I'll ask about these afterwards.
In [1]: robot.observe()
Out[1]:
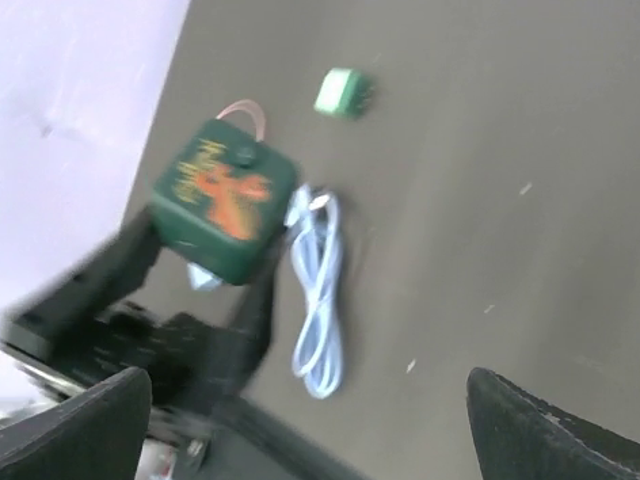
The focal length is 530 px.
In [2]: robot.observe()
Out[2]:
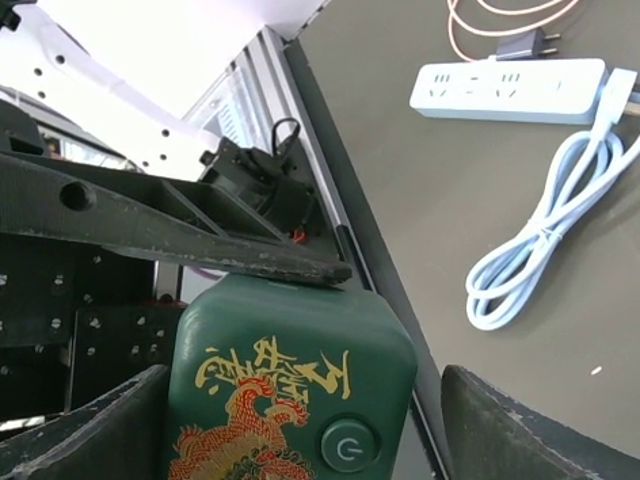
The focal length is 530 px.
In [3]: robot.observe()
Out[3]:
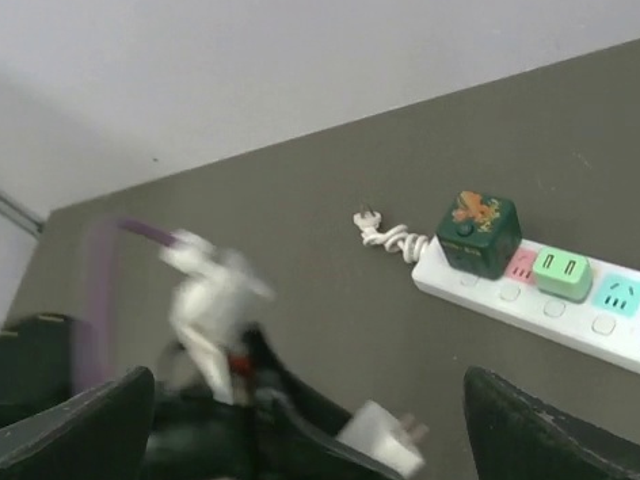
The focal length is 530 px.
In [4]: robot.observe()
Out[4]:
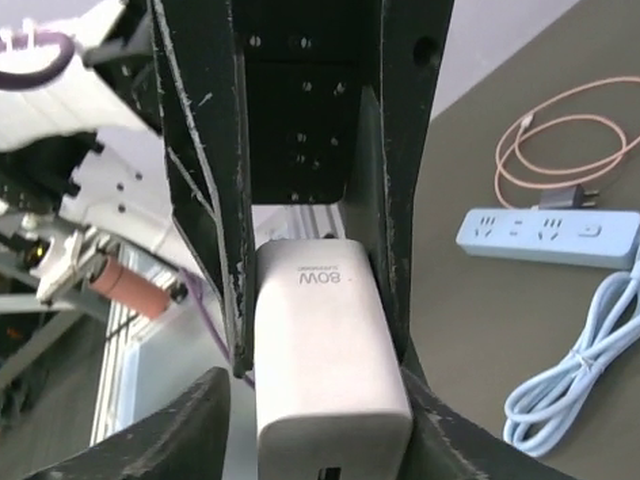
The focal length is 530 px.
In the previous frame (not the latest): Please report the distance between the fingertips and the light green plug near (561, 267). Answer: 0.349 m
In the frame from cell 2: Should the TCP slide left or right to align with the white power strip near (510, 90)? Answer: right
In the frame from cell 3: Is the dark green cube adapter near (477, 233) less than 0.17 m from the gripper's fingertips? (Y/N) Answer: N
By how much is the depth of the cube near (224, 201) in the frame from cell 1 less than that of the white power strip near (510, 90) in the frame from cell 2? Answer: 0.197 m
